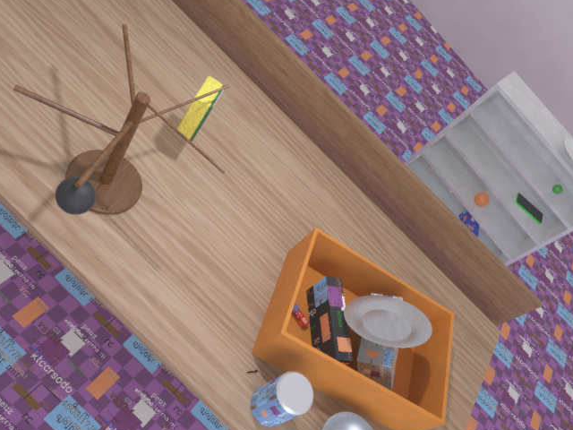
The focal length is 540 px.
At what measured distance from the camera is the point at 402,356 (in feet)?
4.032

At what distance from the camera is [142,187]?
1.114 metres

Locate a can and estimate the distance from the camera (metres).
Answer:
(282,399), 0.913 metres

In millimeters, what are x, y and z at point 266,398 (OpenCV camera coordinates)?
(-35, 319, 946)

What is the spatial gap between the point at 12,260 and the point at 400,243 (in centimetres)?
115.5

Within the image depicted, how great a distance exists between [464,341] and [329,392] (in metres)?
0.457

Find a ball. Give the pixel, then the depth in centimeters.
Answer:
(75, 196), 78.9 centimeters

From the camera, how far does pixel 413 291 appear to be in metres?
1.183

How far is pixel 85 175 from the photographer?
2.597ft

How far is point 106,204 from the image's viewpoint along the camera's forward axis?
1039mm

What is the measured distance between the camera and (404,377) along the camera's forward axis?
120.2cm

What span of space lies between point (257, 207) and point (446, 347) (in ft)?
1.687

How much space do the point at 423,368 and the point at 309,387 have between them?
0.356 meters

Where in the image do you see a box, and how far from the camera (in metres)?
[329,319], 1.083 metres

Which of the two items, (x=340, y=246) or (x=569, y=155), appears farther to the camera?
(x=569, y=155)

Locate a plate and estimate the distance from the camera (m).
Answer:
[388,321], 1.094 m

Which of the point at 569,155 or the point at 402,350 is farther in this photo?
the point at 569,155

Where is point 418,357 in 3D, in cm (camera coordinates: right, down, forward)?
(30.0, 32.4, 122.6)

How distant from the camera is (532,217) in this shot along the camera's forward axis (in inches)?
92.06

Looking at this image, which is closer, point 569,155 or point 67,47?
point 67,47

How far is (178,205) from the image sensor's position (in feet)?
3.726
